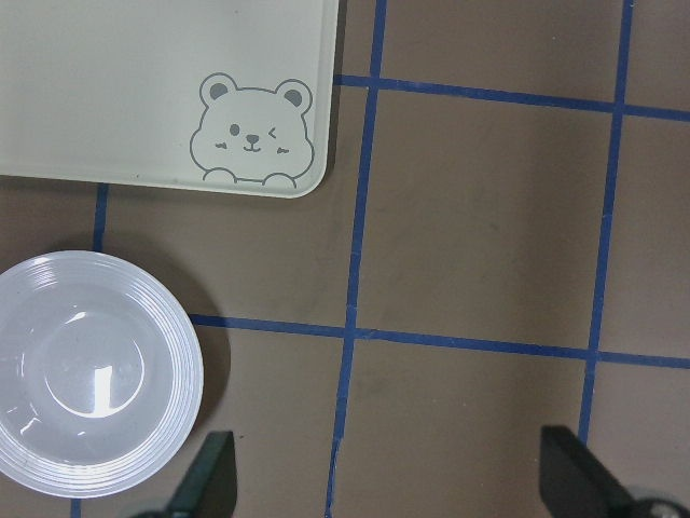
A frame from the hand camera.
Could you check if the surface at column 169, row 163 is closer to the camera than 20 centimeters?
No
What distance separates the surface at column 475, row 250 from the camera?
~48.5 centimeters
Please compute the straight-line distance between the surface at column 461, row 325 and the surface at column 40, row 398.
~40.7 centimeters
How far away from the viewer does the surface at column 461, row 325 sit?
~48.8 centimeters
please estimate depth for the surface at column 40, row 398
~47.1 centimeters
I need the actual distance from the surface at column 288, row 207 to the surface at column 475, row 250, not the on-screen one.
~18.5 centimeters
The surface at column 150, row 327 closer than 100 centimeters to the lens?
Yes
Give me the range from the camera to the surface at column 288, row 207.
~47.9 centimeters
